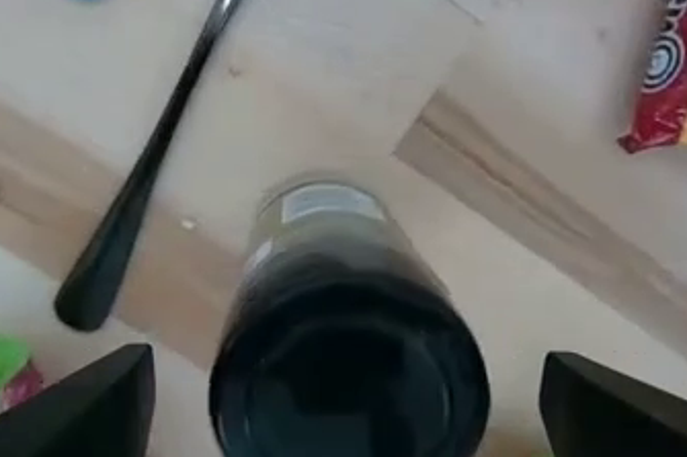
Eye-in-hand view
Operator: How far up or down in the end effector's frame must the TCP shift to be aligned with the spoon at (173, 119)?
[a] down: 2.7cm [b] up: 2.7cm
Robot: b
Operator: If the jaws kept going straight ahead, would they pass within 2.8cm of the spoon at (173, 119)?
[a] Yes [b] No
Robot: b
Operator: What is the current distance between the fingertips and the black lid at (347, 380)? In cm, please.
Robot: 0.8cm
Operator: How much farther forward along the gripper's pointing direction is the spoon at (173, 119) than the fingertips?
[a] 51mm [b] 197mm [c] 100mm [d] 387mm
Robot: c
